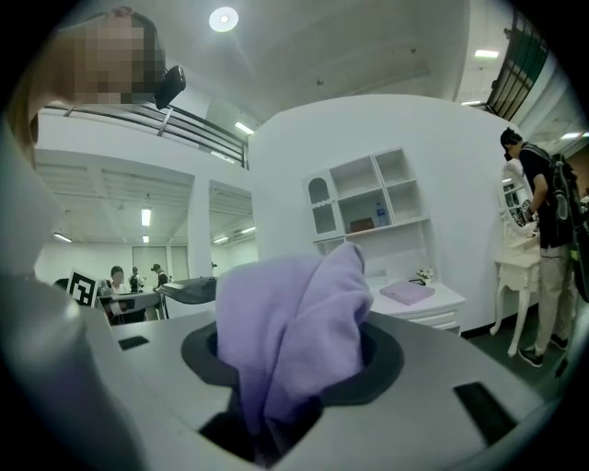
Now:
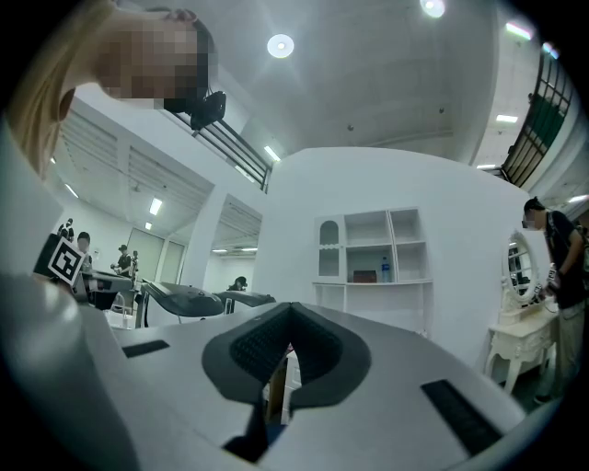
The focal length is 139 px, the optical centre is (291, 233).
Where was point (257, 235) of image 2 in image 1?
[251, 213]
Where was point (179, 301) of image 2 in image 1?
[193, 291]
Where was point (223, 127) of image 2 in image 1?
[187, 117]
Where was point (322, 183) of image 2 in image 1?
[301, 144]
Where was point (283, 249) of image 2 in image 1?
[279, 219]
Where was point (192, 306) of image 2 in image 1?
[207, 292]
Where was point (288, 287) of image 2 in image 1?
[292, 251]
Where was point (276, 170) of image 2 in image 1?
[252, 143]
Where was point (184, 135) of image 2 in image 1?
[150, 138]
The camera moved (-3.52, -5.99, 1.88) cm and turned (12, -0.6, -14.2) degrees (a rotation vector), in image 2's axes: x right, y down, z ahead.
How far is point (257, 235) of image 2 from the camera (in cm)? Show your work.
Match in image 1: (251, 213)
Lens distortion: small
Corrected for the turn = (251, 213) rotated by (-12, 0.6, 14.2) degrees = (256, 233)
Disparity in y = 233 - 235 = -2 px, too small to triangulate
Depth ≈ 447.5 cm
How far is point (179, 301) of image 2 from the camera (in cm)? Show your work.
Match in image 1: (193, 291)
Lens distortion: too large to triangulate
Depth ≈ 65.9 cm
